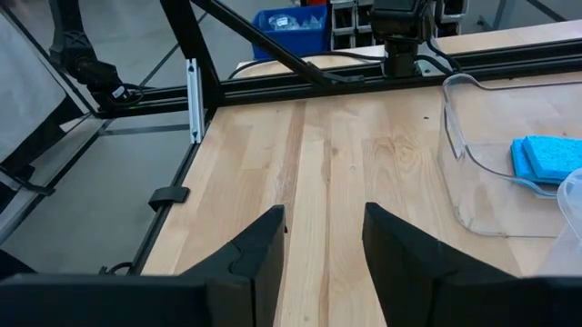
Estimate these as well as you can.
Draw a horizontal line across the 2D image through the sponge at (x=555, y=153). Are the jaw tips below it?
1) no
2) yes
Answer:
2
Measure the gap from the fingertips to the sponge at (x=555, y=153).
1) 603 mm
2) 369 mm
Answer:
2
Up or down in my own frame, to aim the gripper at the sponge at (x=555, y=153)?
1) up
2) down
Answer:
2
